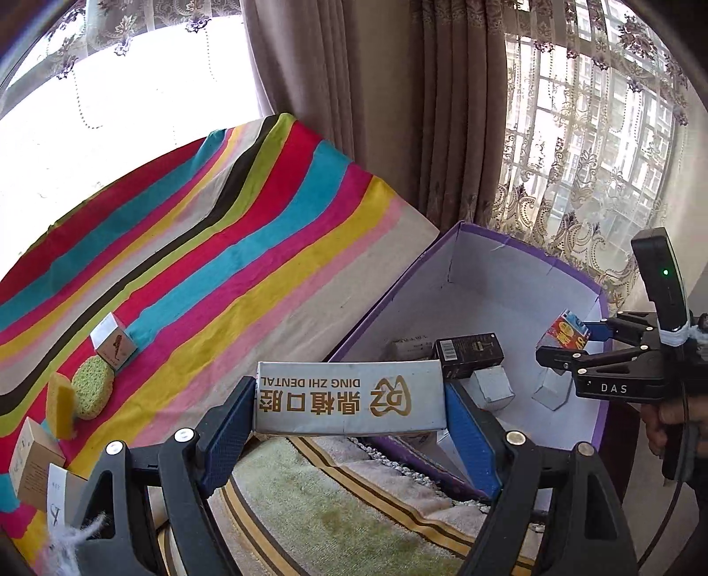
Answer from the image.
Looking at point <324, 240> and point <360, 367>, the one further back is point <324, 240>.
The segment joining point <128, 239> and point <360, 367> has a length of 60.3 centimetres.
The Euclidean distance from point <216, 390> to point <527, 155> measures 110.6 centimetres.
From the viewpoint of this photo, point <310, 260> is 32.0 centimetres away.
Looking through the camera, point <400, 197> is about 37.5 centimetres away.
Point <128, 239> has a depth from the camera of 43.2 centimetres.
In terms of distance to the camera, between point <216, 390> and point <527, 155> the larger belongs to point <527, 155>.
